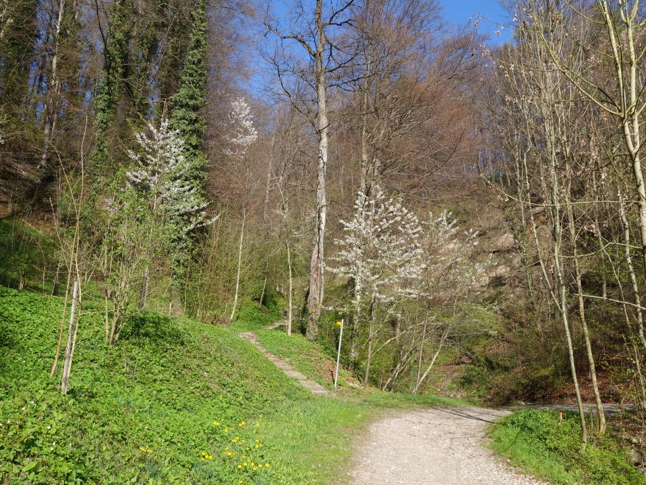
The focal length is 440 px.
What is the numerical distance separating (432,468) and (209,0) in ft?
71.2

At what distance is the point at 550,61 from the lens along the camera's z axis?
14.7 ft

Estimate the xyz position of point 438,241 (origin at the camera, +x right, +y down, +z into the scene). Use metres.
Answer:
(3.80, -0.03, 14.37)

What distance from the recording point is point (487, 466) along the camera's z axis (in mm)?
6309

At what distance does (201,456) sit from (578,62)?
25.7 feet

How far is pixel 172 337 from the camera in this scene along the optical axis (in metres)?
8.85

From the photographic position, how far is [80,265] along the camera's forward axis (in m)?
6.02

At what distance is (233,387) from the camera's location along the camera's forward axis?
806cm

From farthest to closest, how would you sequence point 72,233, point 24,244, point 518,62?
point 24,244 > point 518,62 > point 72,233

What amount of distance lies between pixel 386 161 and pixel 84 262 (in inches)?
510

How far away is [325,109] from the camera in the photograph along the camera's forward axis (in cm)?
1492

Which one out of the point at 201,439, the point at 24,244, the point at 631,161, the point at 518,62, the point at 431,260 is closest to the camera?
the point at 631,161

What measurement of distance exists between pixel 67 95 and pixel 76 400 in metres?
19.3

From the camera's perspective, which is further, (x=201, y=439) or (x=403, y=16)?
(x=403, y=16)

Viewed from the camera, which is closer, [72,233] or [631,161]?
[631,161]

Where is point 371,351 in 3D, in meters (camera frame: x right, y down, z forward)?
(1.56, 3.49, 13.96)

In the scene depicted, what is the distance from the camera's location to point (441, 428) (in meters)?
8.29

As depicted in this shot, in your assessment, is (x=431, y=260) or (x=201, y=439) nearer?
(x=201, y=439)

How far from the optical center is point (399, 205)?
13832mm

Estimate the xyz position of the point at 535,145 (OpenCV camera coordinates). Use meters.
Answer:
(3.47, -1.58, 7.10)

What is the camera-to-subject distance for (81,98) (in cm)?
2163

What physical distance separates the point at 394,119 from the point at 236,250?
7871 mm

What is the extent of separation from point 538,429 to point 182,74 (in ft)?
55.3
